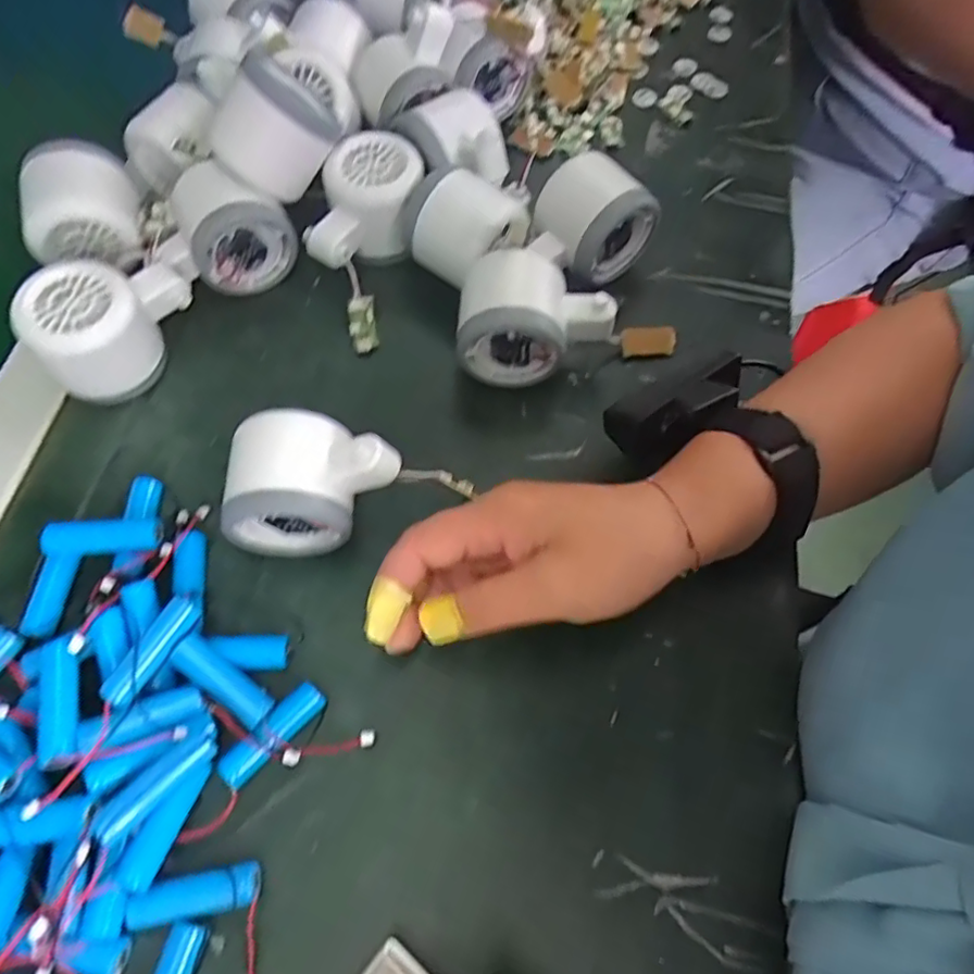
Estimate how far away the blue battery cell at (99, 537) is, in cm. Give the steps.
Endpoints: (39, 541), (160, 533)
True size ≈ 5.9 cm
Size in the image = sqrt((160 - 39)^2 + (541 - 533)^2) = 121 px
Focal length ≈ 640 px
Depth = focal length * true size / size in the image = 640 * 5.9 / 121 = 31.2 cm
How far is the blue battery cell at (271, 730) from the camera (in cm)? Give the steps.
Endpoints: (222, 780), (319, 690)
True size ≈ 5.8 cm
Size in the image = sqrt((319 - 222)^2 + (780 - 690)^2) = 132 px
Depth = focal length * true size / size in the image = 640 * 5.8 / 132 = 28.1 cm
